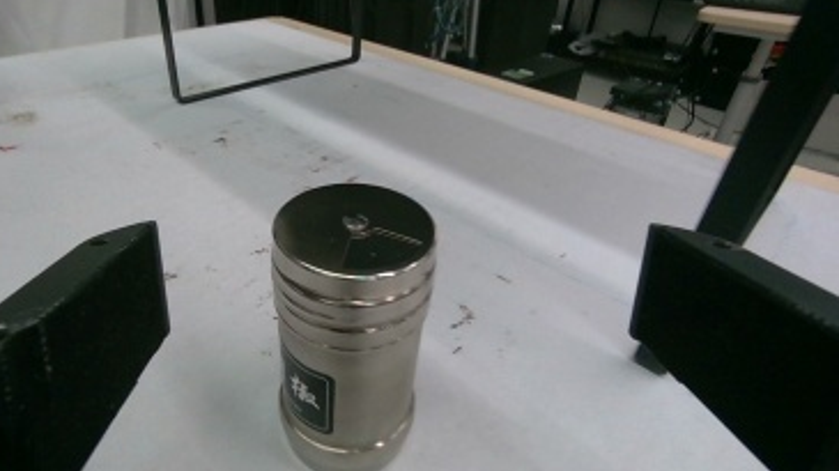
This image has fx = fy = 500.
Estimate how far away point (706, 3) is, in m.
1.122
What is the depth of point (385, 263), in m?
0.111
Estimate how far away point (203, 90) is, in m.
0.427
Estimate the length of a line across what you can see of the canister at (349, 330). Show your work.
Actual span ~ 3.6 cm
Edge pixels: (279, 330), (421, 330)
Span in the image = 421 - 279 = 142 px
